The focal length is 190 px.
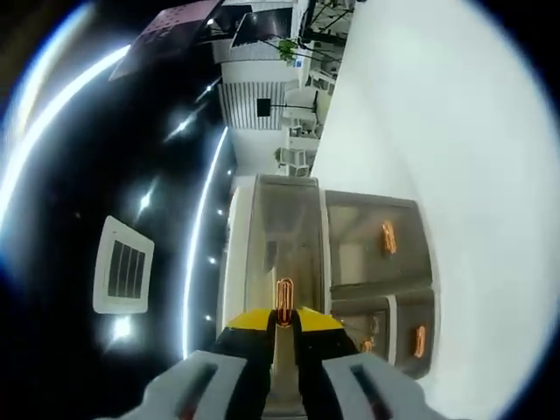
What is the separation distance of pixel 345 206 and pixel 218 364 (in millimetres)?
178

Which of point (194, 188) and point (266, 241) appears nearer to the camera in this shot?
point (266, 241)

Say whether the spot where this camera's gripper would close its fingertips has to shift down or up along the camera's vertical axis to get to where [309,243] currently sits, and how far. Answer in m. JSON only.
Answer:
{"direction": "up", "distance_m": 0.031}

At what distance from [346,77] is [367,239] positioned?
1.686 ft

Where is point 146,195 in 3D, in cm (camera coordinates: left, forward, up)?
(200.1, 213.2, 38.7)

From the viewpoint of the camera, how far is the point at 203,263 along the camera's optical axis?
13.827 ft

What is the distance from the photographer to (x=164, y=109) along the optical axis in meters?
2.143

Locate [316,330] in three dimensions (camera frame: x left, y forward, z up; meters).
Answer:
(-0.017, 0.082, -0.055)

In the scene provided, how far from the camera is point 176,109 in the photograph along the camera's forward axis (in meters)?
2.440

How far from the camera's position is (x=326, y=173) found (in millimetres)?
663

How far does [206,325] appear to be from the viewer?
157.83 inches

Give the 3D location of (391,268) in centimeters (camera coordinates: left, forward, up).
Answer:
(-11.0, 16.2, -4.7)

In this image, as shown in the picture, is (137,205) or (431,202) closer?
(431,202)

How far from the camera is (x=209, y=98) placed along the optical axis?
3.518 metres

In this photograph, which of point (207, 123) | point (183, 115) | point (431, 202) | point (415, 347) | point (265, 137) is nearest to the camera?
point (415, 347)

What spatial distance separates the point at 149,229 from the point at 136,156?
1095 mm

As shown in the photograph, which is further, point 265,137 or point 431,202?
point 265,137

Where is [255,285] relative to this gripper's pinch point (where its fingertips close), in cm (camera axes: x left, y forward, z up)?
(2.0, 1.9, -0.1)

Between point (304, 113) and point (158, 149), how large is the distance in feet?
11.439

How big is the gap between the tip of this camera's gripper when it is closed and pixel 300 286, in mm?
26

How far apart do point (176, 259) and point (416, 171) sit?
358.7cm

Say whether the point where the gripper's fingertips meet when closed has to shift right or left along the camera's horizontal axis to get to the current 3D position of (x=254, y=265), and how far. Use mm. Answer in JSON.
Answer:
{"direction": "left", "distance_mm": 22}

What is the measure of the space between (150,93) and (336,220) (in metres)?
3.144

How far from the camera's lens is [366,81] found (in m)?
0.300

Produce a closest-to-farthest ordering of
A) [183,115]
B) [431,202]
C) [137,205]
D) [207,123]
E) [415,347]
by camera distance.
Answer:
[415,347] → [431,202] → [137,205] → [183,115] → [207,123]

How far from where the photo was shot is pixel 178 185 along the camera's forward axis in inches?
117.24

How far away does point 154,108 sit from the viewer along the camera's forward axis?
1886 millimetres
